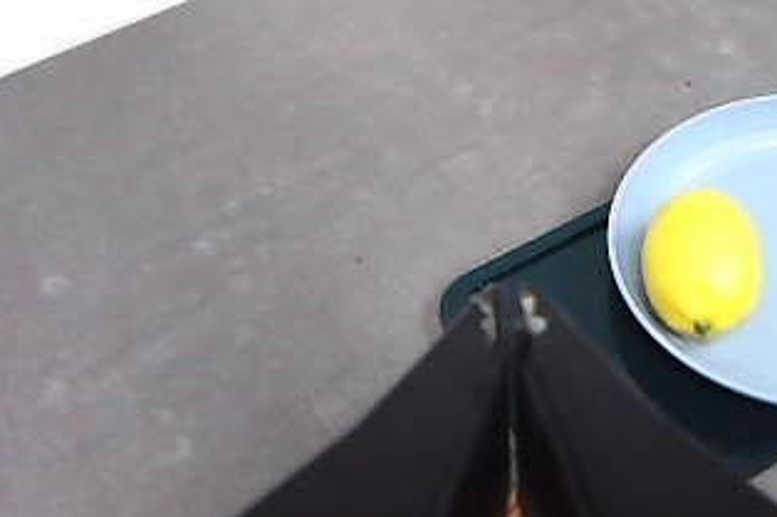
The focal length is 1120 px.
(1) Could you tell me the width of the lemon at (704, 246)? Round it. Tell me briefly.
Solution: I'd put it at 2 inches.
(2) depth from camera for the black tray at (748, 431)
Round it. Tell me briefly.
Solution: It's roughly 20 inches from the lens.
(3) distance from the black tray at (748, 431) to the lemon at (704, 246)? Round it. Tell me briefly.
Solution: Roughly 3 inches.
